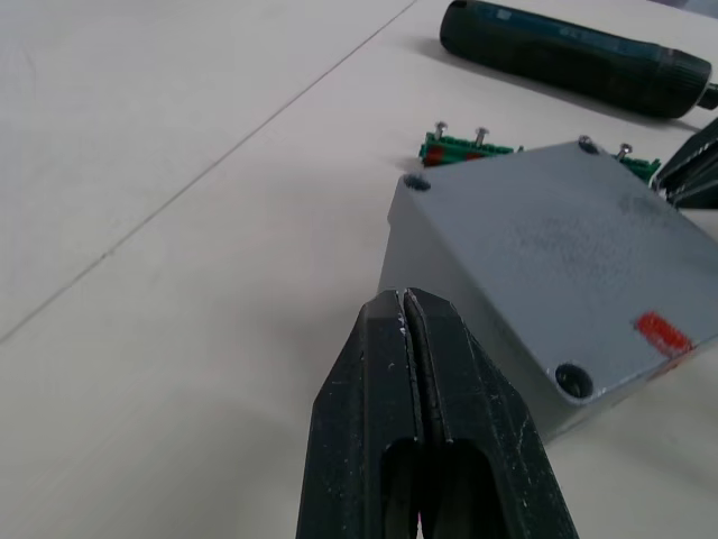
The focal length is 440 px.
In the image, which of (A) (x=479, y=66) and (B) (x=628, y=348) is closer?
(B) (x=628, y=348)

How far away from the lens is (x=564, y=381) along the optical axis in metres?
0.091

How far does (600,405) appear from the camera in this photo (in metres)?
0.098

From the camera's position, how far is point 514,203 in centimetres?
12.5

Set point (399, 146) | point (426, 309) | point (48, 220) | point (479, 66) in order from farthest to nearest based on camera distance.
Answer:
point (479, 66) → point (399, 146) → point (48, 220) → point (426, 309)

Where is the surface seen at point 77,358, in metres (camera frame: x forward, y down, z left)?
(0.136, 0.028, 0.086)

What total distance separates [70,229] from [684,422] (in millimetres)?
232

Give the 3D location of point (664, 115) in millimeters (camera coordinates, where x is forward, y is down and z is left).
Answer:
(287, -100, -201)

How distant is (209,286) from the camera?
0.160 metres

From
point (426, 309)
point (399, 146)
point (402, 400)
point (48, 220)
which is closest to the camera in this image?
point (402, 400)

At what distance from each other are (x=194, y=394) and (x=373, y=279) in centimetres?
7.5

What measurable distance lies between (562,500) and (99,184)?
201 mm

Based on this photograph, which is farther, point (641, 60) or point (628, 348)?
point (641, 60)

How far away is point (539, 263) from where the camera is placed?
111mm

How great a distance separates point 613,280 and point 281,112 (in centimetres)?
18.8

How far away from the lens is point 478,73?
303 millimetres

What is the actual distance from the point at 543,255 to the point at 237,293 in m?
0.102

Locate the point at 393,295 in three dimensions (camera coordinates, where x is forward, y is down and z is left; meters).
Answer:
(0.098, 0.006, -0.008)

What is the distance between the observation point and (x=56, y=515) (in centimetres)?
10.8

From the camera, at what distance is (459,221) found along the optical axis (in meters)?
0.118

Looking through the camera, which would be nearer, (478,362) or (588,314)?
(478,362)

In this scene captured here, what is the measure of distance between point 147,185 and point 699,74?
0.321 m

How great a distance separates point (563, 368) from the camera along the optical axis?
9.2 centimetres
